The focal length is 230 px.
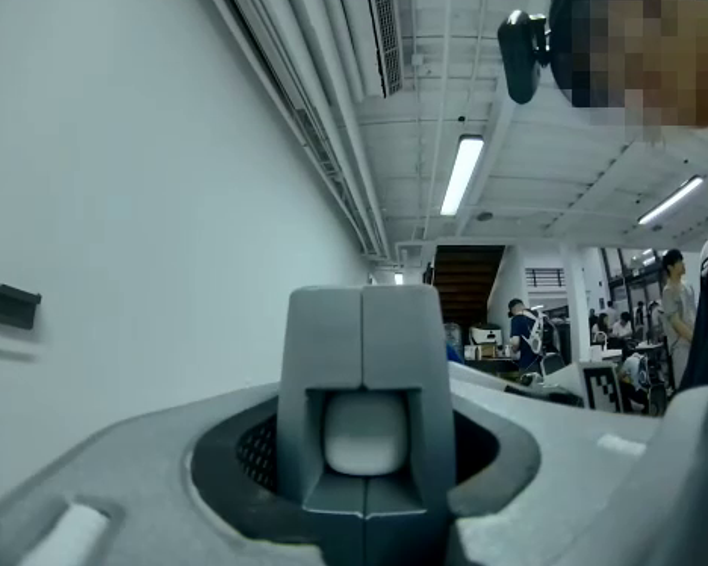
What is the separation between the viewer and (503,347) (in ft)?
10.956

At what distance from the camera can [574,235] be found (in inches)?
111.57

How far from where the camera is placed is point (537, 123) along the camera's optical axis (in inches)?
54.65

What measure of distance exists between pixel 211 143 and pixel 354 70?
0.969 m

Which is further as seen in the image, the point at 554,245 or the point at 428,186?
the point at 554,245

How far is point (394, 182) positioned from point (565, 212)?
256.6cm

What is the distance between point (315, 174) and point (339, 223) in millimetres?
836

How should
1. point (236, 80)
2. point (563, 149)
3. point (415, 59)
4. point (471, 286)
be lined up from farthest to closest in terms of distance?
point (471, 286)
point (563, 149)
point (415, 59)
point (236, 80)

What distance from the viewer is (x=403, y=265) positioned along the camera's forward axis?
163.60 inches

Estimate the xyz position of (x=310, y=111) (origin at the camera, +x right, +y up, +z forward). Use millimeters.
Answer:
(-328, 1245, 1395)

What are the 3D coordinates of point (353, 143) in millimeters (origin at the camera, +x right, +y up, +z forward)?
(-14, 1088, 1590)

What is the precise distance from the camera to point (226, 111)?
929 millimetres

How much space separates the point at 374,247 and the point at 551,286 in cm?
333.4

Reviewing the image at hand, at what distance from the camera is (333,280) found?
8.838ft

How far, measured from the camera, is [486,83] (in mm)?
1193

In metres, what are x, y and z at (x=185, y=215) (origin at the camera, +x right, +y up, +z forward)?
(-0.722, 0.273, 0.830)

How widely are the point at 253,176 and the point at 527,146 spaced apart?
2.456 meters

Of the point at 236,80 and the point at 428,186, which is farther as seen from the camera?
the point at 428,186

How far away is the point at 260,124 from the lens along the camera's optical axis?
122.2cm

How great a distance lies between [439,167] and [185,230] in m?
2.358

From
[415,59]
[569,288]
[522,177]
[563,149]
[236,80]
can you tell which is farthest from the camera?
[569,288]

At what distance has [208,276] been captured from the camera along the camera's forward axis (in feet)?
3.228

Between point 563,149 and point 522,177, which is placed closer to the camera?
point 563,149
